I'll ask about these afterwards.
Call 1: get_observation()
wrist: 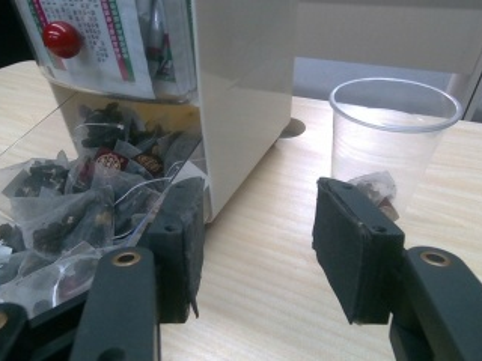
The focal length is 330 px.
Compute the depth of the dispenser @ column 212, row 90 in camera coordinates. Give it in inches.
6.9 in
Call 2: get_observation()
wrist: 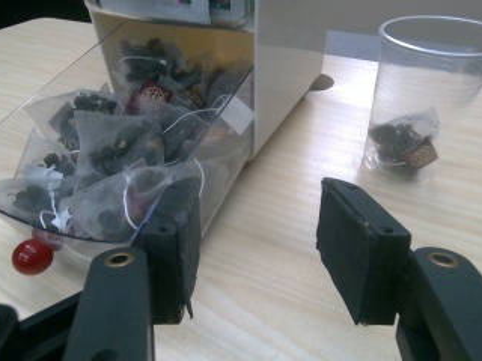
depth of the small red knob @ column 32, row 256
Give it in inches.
5.9 in
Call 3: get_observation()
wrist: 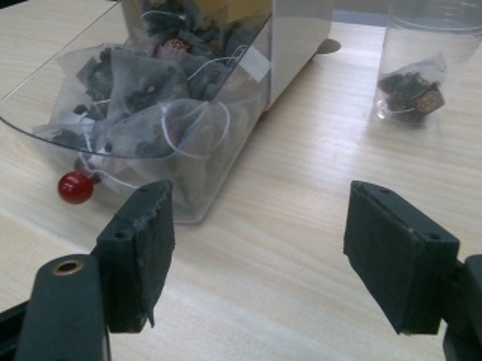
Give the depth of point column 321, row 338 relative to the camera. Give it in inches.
5.6 in
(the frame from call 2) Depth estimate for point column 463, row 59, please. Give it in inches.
6.7 in
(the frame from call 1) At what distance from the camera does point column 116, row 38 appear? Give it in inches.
6.1 in
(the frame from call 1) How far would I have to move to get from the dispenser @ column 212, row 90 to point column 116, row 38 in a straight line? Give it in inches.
2.1 in
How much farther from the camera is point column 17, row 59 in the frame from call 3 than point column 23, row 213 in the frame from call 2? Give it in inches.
8.7 in
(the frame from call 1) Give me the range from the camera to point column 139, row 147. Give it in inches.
8.7 in
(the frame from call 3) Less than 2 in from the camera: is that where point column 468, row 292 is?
no
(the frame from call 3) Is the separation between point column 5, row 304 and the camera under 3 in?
no
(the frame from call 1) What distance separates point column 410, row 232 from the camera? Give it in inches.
9.3 in
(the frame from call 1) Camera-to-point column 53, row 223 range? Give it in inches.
6.7 in
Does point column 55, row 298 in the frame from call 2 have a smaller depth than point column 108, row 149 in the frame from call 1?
yes
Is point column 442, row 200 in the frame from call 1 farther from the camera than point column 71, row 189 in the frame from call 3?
yes
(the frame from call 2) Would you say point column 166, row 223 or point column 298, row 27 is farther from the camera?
point column 298, row 27
